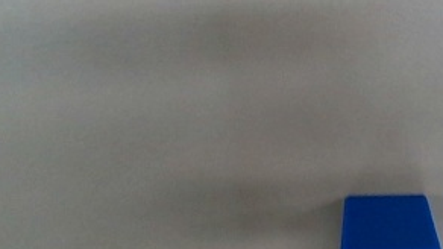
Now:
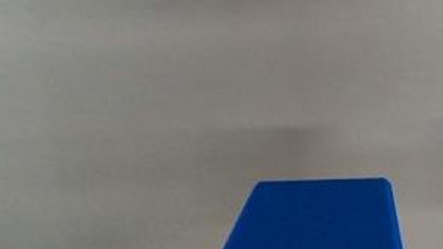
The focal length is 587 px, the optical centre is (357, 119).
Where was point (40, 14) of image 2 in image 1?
[239, 86]
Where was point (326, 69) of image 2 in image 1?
out of view
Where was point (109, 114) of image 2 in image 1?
[293, 169]
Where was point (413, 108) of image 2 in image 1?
out of view
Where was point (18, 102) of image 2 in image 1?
[214, 162]
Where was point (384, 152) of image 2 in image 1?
out of view
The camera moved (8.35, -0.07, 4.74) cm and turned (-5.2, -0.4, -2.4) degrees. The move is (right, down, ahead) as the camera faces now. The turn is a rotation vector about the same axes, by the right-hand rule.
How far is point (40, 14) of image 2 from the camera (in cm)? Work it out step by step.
Match in image 1: (239, 86)
Lens distortion: small
Corrected for the turn = (239, 86) rotated by (5.2, 0.4, 2.4) degrees = (245, 27)
Disparity in x = 245 − 40 = 205 px
Pixels from centre = 245 − 357 = -112 px
Depth = (focal length × move right − pixels from centre × move ahead) / disparity = (587 × 8.35 − (-112) × 4.74) / 205 = (4901.45 − (-530.88)) / 205 = 5432.33 / 205 = 26.5 cm
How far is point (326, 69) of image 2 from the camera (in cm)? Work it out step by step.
Match in image 1: out of view, so can't triangulate
Depth ≈ 26.7 cm
